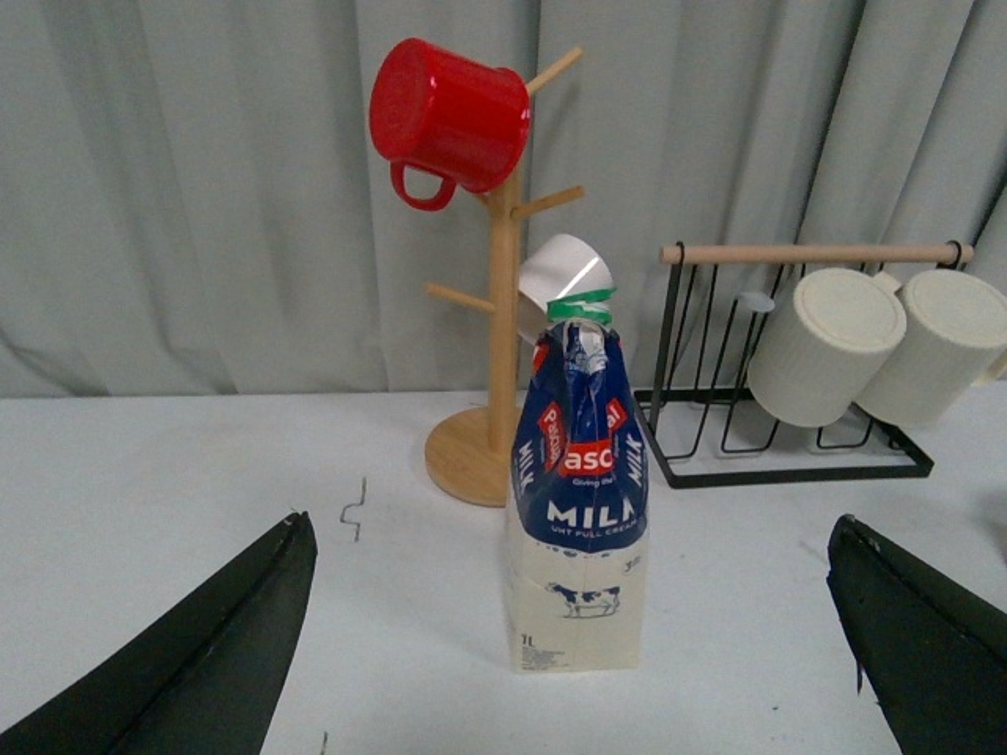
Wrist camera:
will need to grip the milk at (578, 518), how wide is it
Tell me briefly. Maybe 6.9 cm.
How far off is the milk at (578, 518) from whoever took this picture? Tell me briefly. Looks like 27.8 cm.
